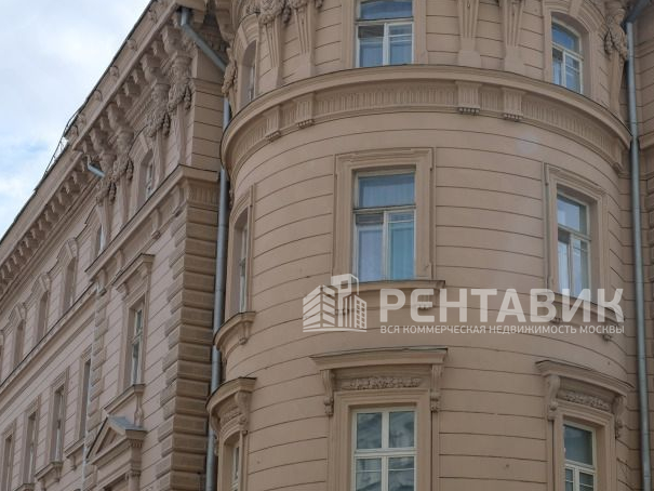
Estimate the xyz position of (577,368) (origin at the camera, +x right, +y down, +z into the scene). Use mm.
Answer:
(3863, 1890, 20544)

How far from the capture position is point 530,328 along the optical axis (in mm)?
20491

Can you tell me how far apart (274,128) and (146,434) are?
22.3 feet

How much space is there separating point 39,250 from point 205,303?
13374 millimetres

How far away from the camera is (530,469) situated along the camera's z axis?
19.6 meters

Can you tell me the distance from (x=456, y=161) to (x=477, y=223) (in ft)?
3.59

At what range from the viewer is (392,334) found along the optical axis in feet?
66.7

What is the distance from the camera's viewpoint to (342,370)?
66.5 ft

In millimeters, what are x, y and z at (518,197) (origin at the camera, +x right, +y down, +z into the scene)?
(3050, -774, 21434)

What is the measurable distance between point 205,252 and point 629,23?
29.5 ft

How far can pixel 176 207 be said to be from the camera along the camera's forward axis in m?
26.7

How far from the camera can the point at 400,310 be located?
20.4 m

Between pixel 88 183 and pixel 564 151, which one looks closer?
pixel 564 151

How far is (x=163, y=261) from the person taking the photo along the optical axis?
27014mm

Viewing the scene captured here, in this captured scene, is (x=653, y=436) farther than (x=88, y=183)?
No

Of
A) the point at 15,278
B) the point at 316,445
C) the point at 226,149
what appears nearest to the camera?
the point at 316,445

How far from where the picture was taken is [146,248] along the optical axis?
92.3 ft

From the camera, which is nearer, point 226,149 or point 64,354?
point 226,149

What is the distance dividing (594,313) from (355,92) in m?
5.28

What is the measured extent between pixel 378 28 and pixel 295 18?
1.49 meters

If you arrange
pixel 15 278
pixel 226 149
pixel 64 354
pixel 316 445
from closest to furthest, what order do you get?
pixel 316 445, pixel 226 149, pixel 64 354, pixel 15 278

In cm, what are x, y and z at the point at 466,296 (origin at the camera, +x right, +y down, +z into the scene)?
(211, 78, 2042)

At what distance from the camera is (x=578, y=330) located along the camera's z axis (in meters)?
21.1
